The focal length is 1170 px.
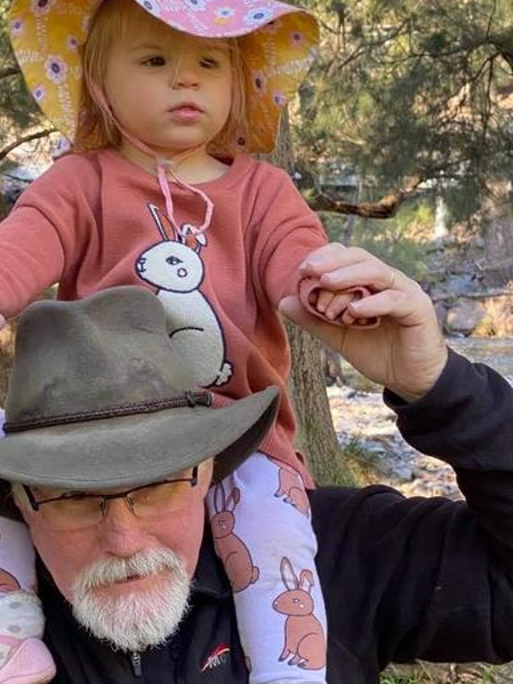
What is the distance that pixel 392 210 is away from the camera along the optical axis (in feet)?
21.2

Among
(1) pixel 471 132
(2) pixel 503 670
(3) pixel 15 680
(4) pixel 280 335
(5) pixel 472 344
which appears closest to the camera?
(3) pixel 15 680

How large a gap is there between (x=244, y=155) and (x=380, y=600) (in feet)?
2.57

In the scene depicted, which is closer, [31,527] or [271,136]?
[31,527]

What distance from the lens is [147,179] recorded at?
1.86m

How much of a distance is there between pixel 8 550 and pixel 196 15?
0.84 m

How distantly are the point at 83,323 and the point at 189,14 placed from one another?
53 cm

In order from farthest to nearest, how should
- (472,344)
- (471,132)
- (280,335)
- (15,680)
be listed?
(472,344) > (471,132) > (280,335) > (15,680)

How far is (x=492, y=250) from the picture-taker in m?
21.0

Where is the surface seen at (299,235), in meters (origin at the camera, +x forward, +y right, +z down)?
(1.83, 0.07, -0.17)

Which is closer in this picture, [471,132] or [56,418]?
[56,418]

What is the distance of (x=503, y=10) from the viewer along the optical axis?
715cm

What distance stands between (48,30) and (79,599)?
94 cm

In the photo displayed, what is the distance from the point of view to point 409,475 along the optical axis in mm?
9697

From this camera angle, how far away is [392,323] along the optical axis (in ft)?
5.16

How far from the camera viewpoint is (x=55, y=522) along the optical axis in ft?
5.15

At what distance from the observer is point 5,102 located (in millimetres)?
6593

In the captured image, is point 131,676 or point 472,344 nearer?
point 131,676

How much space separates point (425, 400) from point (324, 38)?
583 cm

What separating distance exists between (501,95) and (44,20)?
552cm

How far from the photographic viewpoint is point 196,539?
5.36 ft

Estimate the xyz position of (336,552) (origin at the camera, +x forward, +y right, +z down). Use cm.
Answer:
(180, 12, 33)

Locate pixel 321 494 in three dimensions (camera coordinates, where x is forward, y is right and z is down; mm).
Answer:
(1901, 106, 248)
